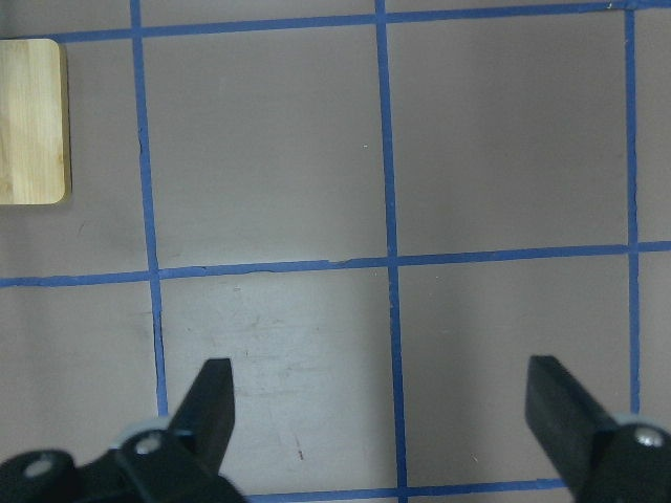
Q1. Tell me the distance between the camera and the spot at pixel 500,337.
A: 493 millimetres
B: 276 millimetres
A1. A: 493 millimetres

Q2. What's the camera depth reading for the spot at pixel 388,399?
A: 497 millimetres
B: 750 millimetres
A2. A: 497 millimetres

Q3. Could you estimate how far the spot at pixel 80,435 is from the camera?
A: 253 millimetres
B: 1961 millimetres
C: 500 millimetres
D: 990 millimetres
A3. C: 500 millimetres

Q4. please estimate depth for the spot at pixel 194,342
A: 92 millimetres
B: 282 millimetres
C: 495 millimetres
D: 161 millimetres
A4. C: 495 millimetres

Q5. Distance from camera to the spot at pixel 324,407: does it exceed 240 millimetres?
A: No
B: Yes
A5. B: Yes

